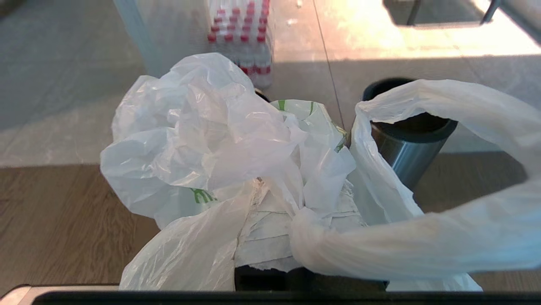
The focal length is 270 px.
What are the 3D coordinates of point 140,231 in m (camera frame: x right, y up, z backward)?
(-0.377, -0.222, -0.784)

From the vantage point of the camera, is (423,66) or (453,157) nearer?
(453,157)

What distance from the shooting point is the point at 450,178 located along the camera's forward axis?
861 millimetres

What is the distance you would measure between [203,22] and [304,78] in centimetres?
46.1

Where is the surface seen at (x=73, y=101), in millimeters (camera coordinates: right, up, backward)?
(-833, 223, -1138)

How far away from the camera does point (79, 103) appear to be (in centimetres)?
113.3

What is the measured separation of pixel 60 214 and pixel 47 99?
616 mm

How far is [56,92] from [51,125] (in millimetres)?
213

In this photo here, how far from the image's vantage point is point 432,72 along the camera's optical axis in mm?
1187

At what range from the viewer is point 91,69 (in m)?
1.274

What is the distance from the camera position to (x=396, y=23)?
4.744 feet

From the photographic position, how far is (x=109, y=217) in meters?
0.813

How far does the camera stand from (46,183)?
2.929 feet

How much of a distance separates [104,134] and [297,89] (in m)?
0.769

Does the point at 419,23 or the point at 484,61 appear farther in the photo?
the point at 419,23

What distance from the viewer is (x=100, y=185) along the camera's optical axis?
34.66 inches

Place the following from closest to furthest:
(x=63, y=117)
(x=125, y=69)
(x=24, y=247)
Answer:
1. (x=24, y=247)
2. (x=63, y=117)
3. (x=125, y=69)

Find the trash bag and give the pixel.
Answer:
(198, 140)
